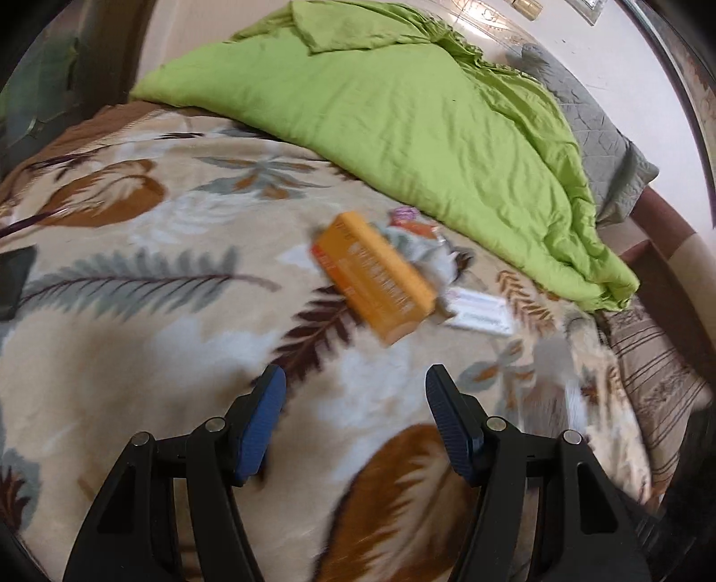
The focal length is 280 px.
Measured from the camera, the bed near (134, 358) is 12.2cm away.
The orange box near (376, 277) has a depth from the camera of 20.9cm.
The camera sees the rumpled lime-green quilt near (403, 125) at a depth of 38.5cm.
